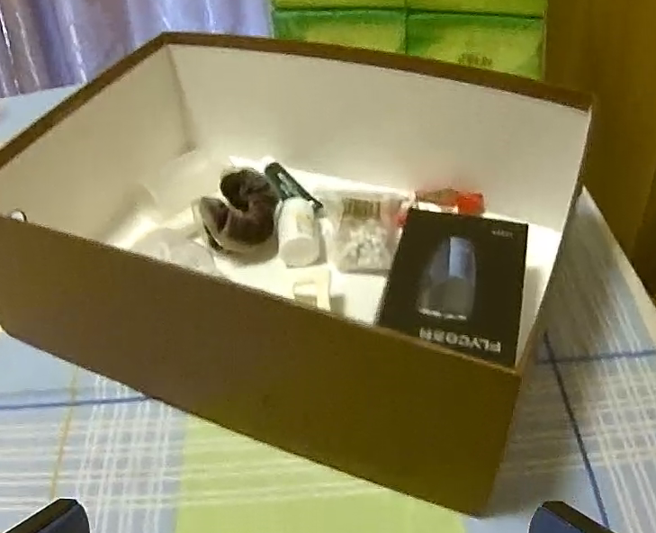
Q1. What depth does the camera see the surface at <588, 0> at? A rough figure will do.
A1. 69 cm

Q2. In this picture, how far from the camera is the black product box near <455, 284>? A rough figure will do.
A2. 37 cm

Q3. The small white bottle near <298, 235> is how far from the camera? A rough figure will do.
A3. 44 cm

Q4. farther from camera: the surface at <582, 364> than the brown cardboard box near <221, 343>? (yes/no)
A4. yes

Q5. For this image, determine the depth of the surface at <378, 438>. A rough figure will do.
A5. 30 cm

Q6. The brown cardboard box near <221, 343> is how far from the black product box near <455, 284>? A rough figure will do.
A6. 14 cm

